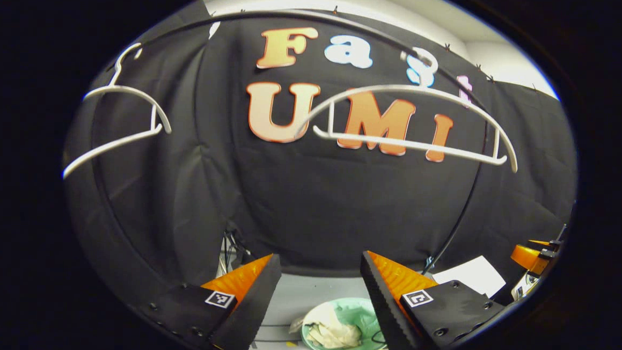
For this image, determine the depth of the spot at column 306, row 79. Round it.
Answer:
Approx. 65 centimetres
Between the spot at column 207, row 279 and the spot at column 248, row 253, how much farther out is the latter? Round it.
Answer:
Approx. 34 centimetres
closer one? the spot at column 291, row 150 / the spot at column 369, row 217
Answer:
The spot at column 291, row 150
